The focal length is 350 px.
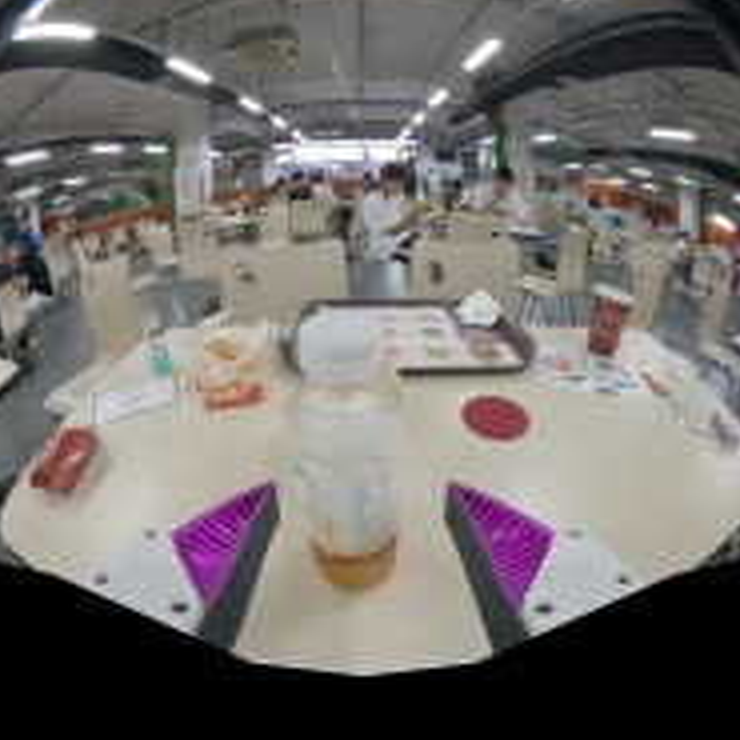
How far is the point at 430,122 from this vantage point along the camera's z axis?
636.7 centimetres

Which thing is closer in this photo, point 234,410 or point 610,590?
point 610,590

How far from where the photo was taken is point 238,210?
493.7 cm

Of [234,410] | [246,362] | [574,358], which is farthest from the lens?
[574,358]

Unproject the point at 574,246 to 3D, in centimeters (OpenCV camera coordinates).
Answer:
(125.0, -74.5, 177.1)

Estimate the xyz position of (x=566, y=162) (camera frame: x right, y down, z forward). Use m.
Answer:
(4.447, -4.623, 5.864)

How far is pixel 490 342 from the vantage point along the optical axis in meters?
0.602

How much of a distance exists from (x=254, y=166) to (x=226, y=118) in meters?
1.419

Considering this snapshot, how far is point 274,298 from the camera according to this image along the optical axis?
2.927 ft

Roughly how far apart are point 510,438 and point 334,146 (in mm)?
8247

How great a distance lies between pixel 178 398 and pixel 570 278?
84.93 inches

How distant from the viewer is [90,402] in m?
0.431

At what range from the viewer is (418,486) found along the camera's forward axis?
0.334 metres

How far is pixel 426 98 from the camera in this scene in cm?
563.5

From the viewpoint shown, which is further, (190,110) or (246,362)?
(190,110)

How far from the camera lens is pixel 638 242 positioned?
2755mm

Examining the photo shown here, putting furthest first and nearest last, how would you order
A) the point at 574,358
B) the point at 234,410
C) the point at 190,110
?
1. the point at 190,110
2. the point at 574,358
3. the point at 234,410

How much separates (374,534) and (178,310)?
350.2 centimetres

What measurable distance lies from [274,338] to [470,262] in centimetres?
61.1

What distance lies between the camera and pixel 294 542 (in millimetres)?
274

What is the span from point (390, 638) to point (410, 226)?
264.2cm

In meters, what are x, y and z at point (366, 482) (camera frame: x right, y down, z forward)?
(-0.002, 0.055, 0.166)
